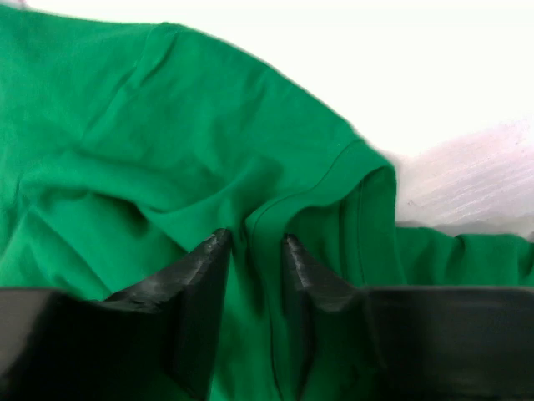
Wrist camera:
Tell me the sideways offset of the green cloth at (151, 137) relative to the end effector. left by 2.4 inches
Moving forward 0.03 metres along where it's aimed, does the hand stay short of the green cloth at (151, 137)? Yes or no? yes
